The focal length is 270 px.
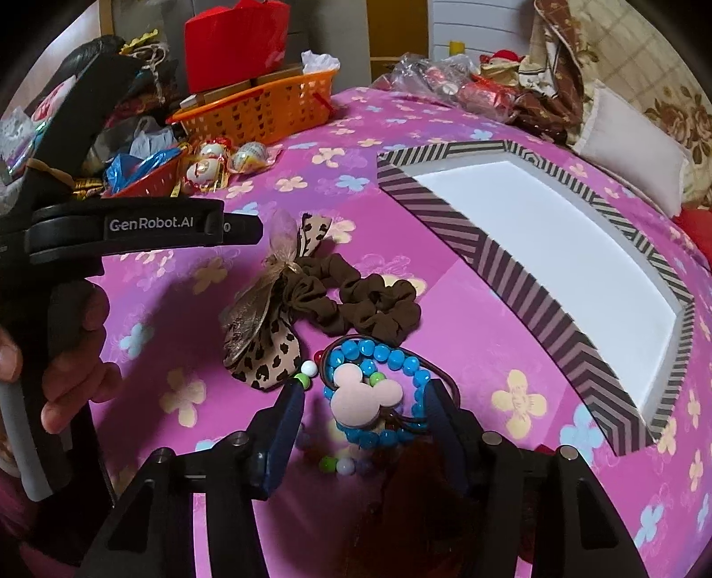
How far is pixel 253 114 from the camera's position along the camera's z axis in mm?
337

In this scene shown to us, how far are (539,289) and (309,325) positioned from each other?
0.477 feet

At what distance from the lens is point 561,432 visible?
119mm

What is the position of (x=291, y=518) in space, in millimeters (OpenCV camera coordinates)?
(-34, 102, 108)

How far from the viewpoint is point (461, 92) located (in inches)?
23.30

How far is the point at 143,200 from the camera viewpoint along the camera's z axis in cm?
6.9

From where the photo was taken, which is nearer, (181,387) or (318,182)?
(181,387)

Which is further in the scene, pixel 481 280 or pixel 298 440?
pixel 481 280

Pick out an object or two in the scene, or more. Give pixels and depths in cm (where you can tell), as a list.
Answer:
- leopard-print bow (267, 338): 15.0 cm
- striped box (445, 222): 19.4 cm
- blue bead bracelet (392, 356)
- pink mouse-shaped hair tie (363, 391)

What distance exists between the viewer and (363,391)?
0.13 metres

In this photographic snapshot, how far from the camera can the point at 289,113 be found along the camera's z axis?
1.277ft

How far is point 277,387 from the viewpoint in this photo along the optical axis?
0.15m

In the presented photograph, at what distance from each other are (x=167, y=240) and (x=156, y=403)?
0.13 m

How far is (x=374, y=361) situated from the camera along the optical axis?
15.7 cm

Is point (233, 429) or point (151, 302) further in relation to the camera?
point (151, 302)

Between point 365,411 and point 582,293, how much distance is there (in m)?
0.20

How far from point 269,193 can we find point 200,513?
314 mm

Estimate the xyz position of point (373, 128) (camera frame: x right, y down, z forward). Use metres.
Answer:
(0.026, -0.341, 0.414)
